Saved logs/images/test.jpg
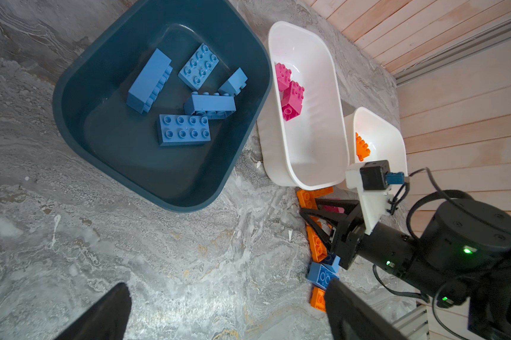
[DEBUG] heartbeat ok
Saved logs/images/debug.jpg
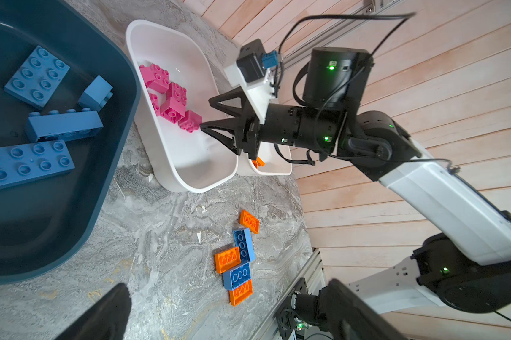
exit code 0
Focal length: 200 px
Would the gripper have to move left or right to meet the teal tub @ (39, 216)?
left
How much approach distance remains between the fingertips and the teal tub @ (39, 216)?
~10.8 centimetres
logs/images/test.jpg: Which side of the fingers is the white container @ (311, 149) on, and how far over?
17.7 centimetres to the right
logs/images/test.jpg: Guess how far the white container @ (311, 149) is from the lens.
~40.2 centimetres
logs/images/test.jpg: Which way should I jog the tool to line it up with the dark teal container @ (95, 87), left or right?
left
